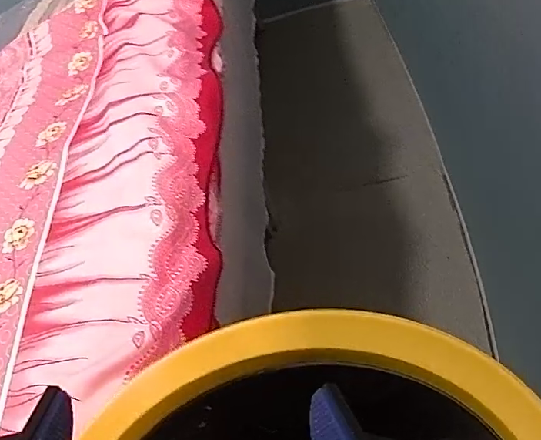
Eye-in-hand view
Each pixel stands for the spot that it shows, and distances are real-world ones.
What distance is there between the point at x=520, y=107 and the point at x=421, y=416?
333 millimetres

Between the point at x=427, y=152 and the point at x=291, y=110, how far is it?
390 millimetres

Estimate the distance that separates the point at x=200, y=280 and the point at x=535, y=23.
356 millimetres

